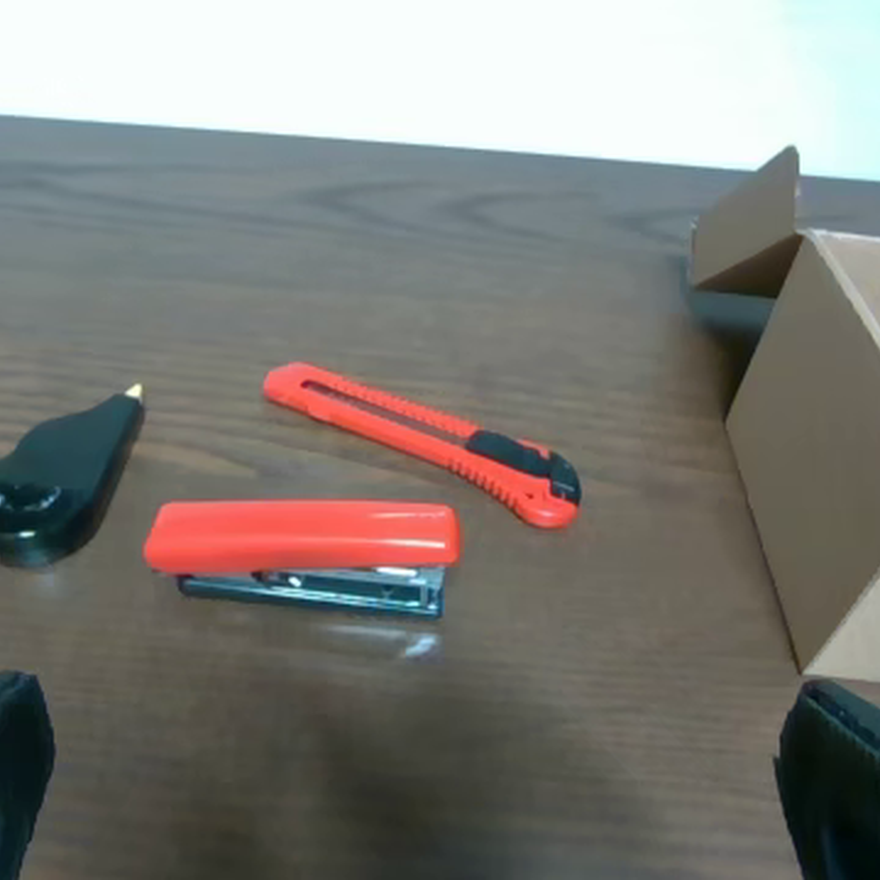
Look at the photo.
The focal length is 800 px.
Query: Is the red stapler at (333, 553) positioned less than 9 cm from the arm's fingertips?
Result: No.
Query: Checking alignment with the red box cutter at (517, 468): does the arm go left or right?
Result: right
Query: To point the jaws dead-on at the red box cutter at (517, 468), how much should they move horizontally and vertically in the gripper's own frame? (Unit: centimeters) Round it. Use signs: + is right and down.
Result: [4, 8]
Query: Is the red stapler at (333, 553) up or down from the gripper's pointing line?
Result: down
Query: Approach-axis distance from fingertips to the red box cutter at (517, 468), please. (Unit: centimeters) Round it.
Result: 21
